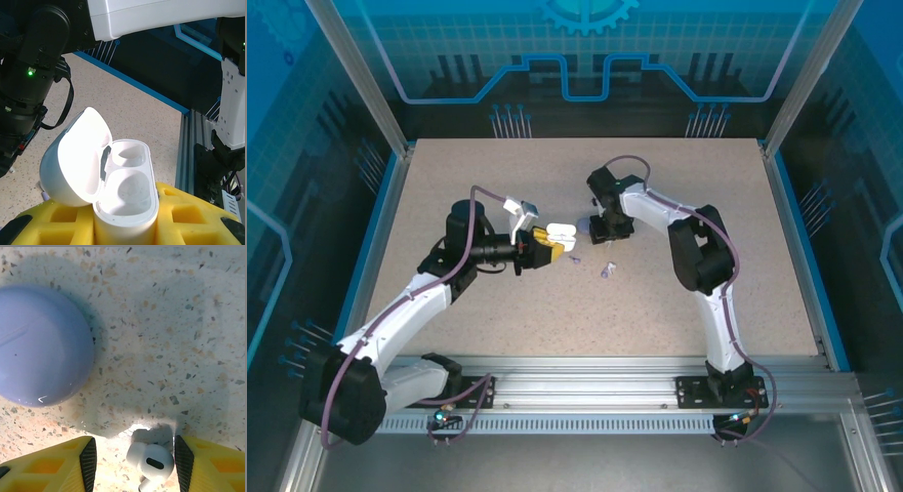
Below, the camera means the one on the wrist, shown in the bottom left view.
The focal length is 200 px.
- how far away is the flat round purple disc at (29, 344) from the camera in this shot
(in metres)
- 0.074 m.
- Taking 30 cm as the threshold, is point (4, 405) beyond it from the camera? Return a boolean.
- False
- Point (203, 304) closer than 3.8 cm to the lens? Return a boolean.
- False
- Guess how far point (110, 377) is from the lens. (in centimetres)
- 9.2 cm.
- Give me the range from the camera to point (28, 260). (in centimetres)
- 8.5 cm.
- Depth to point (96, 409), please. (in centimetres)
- 9.8 cm.
